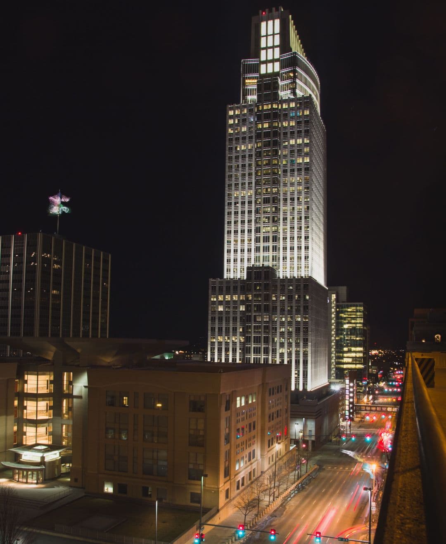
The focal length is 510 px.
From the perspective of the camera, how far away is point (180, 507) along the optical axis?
62.5 metres

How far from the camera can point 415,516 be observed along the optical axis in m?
3.85

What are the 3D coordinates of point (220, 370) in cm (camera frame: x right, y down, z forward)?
(-32, 1404, 7206)

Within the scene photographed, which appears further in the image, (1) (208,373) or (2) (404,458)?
(1) (208,373)

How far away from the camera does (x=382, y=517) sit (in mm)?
3756

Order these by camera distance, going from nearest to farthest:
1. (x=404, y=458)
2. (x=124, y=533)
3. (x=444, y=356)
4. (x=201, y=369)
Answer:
(x=404, y=458), (x=444, y=356), (x=124, y=533), (x=201, y=369)

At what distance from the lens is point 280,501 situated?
72.4 meters

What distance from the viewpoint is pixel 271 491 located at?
76688 millimetres

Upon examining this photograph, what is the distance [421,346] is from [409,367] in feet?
132

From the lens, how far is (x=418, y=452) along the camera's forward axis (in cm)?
530

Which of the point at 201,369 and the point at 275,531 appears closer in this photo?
the point at 275,531

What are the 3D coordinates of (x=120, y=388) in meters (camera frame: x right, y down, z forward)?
(-13.90, 15.81, 68.75)

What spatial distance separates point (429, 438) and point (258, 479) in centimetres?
8040

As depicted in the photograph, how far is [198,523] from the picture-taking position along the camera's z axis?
55.5 metres

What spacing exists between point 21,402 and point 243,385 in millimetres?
35401

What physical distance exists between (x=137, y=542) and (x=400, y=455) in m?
51.8

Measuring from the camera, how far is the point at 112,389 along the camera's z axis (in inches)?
2721

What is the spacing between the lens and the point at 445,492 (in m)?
3.12

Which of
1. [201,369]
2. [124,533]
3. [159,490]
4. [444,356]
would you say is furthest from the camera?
[201,369]

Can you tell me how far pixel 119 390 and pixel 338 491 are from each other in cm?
3825

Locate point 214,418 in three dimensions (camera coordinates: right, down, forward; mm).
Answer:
(-1136, 18683, 64688)

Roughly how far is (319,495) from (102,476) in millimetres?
32595
